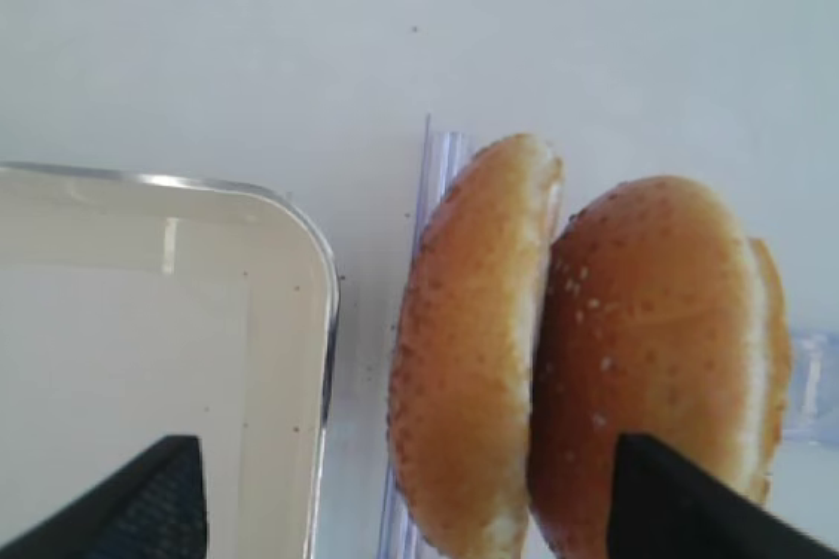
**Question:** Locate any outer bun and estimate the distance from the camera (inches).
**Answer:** (658,372), 5.0 inches

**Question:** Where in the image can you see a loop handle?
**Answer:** Not found.

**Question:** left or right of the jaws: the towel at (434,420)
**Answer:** Towel not visible.

